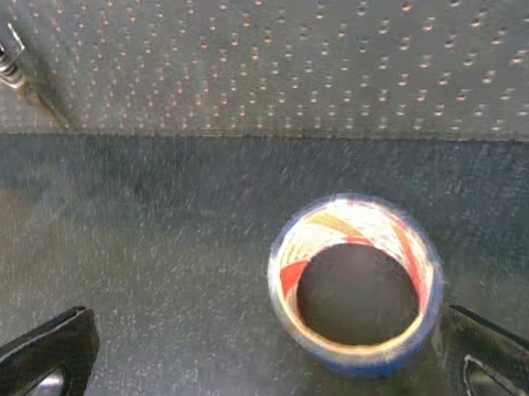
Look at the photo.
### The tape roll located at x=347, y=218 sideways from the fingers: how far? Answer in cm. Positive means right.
+4.8

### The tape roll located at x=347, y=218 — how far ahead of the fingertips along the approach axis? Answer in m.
0.119

